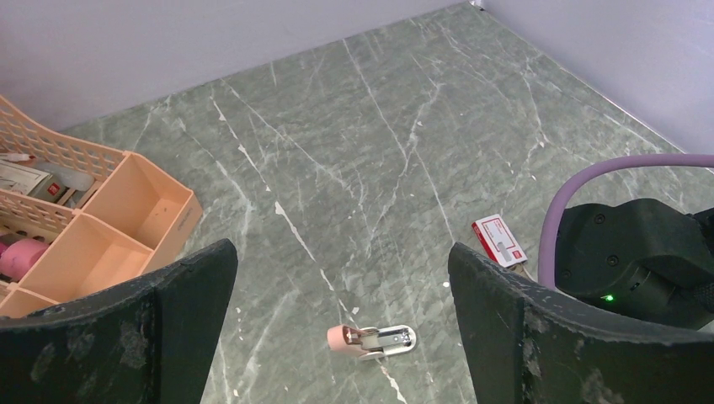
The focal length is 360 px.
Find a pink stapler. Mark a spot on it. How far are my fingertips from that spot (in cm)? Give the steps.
Where the fingertips would meet: at (341, 247), depth ≈ 14.9 cm
Pink stapler: at (370, 342), depth ≈ 36.9 cm
Ahead = object depth - fingertip depth = 36.9 - 14.9 = 22.0 cm
Right of the fingertips ≈ 2.1 cm
Down from the fingertips ≈ 12.4 cm
Straight-line distance = √(ahead² + right² + down²) = √(22.0² + 2.1² + 12.4²) = 25.3 cm
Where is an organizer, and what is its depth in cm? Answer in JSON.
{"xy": [117, 237], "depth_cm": 38.0}
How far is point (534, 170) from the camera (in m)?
0.537
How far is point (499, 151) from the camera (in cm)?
55.3
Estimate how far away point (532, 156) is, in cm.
55.2
